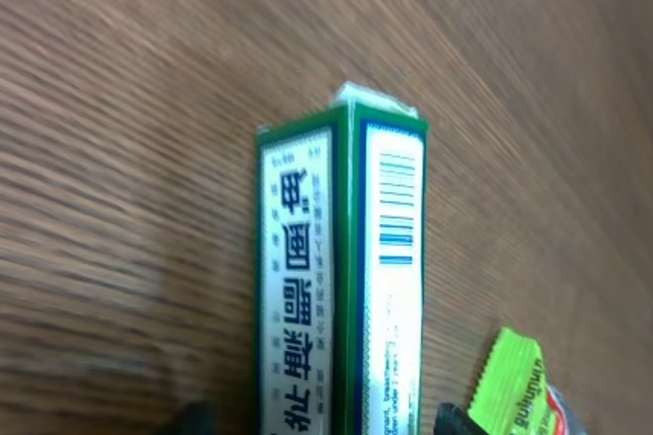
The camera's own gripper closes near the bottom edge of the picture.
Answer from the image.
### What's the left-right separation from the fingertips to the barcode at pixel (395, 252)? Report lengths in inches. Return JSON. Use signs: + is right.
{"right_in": 0.5}

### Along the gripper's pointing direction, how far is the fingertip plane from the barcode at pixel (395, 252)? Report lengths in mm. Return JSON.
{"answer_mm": 11}

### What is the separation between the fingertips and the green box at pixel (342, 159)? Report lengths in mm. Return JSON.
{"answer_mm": 50}

